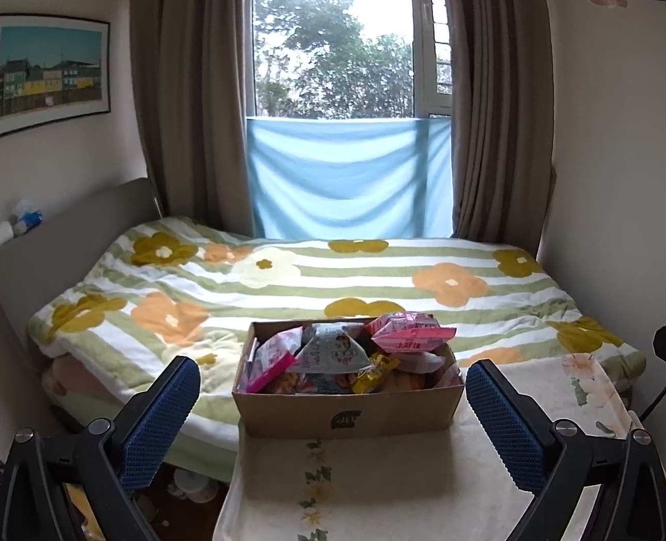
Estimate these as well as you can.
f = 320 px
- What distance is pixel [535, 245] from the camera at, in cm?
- 142.3 centimeters
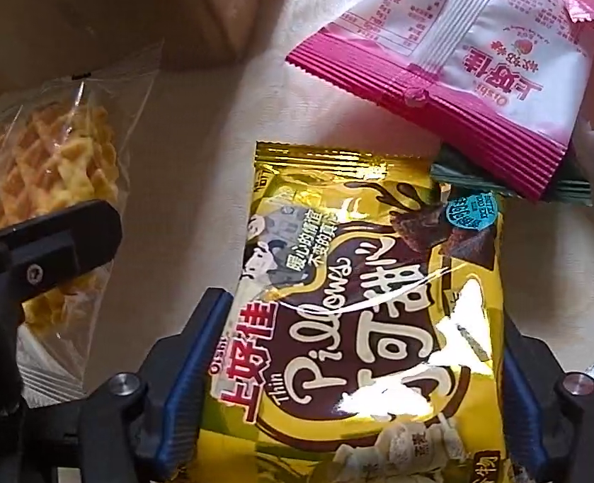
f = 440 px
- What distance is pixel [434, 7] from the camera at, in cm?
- 13.7 centimeters
